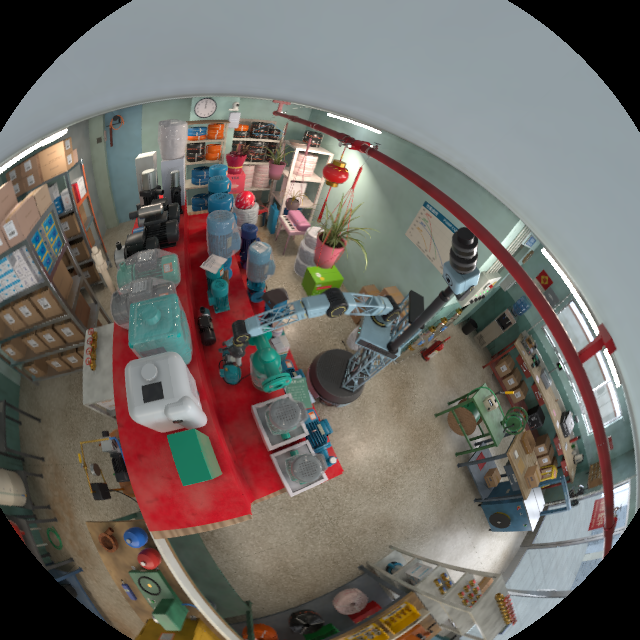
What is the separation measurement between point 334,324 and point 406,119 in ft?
9.074

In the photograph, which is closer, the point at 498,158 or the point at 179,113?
the point at 498,158

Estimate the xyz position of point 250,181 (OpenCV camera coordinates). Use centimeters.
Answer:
(-121.0, -241.0, 324.5)

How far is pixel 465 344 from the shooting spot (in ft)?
11.579

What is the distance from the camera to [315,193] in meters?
3.489

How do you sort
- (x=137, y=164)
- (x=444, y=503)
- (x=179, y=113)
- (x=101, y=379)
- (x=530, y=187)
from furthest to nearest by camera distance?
1. (x=179, y=113)
2. (x=444, y=503)
3. (x=137, y=164)
4. (x=101, y=379)
5. (x=530, y=187)

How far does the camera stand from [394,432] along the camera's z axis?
2.239 m

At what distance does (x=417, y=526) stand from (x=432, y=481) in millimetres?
594

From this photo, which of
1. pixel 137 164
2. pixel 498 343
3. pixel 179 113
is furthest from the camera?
pixel 498 343

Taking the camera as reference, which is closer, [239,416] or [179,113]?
[239,416]

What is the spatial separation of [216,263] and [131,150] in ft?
11.029

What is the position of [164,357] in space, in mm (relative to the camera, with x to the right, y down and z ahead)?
(-608, 147, 720)

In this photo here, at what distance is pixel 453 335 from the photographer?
3.556 m

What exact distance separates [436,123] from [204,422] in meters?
1.155

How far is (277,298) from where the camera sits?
1.775 metres

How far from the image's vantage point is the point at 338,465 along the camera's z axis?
162.9 cm

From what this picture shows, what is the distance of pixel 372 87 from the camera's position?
7.6cm

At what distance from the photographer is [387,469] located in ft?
6.418

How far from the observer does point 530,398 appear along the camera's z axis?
283.4 cm

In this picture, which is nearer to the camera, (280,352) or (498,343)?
(280,352)

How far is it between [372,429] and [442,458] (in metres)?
1.120

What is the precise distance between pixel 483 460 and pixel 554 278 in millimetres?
3154

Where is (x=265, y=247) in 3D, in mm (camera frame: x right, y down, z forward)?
(-496, -659, 1920)
